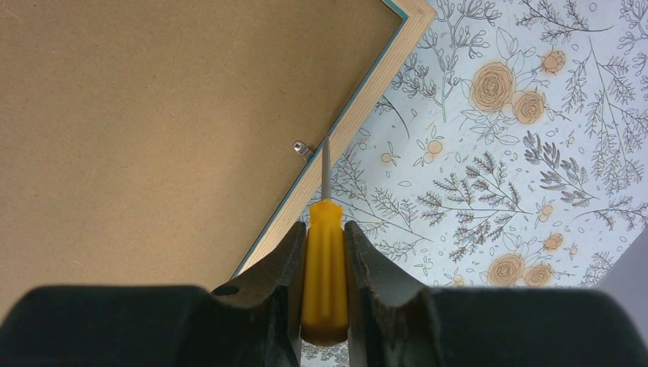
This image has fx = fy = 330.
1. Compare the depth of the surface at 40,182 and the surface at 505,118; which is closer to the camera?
the surface at 40,182
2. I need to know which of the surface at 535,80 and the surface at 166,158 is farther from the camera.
the surface at 535,80
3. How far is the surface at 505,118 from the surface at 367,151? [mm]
121 mm
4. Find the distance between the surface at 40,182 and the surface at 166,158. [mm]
85 mm
